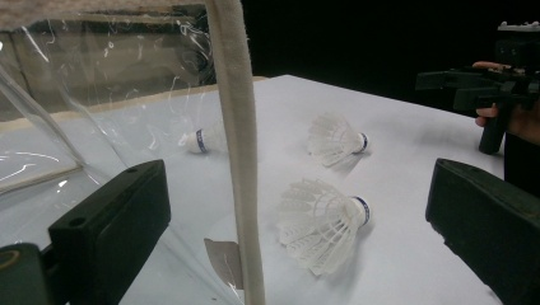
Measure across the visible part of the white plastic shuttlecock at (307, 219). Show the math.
Actual size ≈ 6.9 cm
Edges: (280, 205), (353, 244)
Size in the image = √((353 - 280)² + (244 - 205)²) = 83 px
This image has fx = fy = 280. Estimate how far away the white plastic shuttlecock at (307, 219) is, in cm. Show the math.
Distance from the camera = focal length × actual size / size in the image = 280 × 6.9 / 83 = 23.3 cm
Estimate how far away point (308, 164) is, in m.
0.33
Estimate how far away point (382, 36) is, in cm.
82.4
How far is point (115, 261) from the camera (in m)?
0.06
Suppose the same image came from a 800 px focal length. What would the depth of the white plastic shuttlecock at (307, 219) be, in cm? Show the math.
Distance from the camera = focal length × actual size / size in the image = 800 × 6.9 / 83 = 66.5 cm
